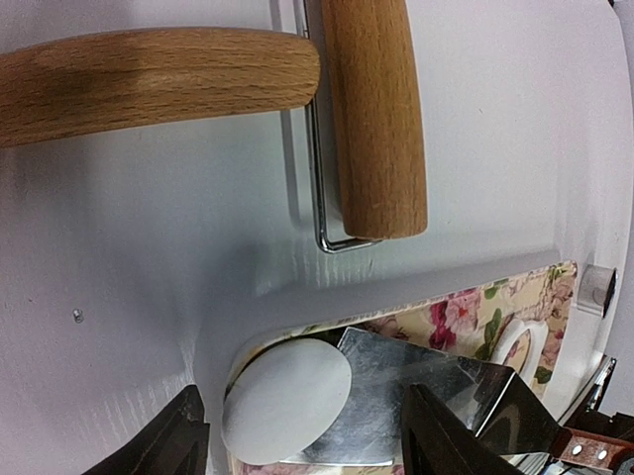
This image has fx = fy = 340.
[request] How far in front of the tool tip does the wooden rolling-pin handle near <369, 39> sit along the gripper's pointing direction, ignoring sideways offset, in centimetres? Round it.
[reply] 4 centimetres.
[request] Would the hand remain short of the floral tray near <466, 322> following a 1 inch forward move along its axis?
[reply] Yes.
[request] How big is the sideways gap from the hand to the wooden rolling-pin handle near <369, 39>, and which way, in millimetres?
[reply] 18 millimetres to the right.
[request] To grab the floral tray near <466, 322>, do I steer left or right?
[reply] Right.
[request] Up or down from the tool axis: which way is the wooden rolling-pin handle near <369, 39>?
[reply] Up.
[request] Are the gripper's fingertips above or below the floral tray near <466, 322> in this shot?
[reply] Below.
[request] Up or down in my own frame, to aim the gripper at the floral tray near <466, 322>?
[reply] Down.
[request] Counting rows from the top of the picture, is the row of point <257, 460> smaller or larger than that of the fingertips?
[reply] Larger.
